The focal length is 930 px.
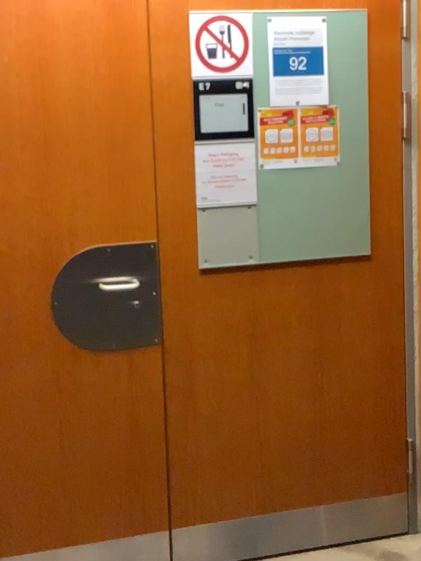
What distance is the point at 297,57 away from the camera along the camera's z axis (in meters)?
3.11

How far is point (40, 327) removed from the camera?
3070mm

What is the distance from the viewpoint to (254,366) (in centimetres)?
329

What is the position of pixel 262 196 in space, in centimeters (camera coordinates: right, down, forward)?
(18, -29, 318)

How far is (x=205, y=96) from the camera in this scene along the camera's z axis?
10.0ft

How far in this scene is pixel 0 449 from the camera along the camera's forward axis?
3112 mm

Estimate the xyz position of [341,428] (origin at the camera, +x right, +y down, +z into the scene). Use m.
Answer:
(0.47, 0.53, 3.42)

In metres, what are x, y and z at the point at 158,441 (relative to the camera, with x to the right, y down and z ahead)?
(-0.18, 0.54, 3.25)

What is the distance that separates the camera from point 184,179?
310cm

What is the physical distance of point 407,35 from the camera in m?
3.21

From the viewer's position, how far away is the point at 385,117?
10.7ft

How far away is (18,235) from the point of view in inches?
118

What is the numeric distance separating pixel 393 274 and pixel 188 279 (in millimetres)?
765
